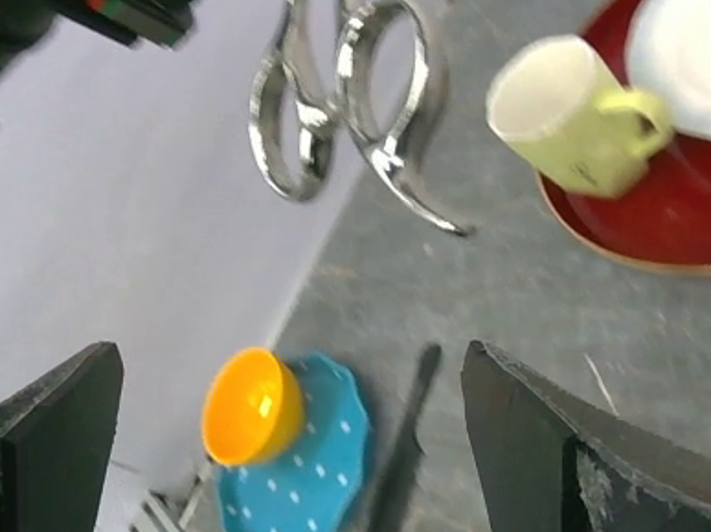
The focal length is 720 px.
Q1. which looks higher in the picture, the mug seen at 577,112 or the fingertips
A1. In the picture, the mug seen at 577,112 appears higher than the fingertips.

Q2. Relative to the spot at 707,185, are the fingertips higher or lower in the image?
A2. The fingertips are lower in the image.

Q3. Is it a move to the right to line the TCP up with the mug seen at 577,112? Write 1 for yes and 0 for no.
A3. 1

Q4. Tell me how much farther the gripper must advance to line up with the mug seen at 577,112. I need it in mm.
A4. It's 296 mm.

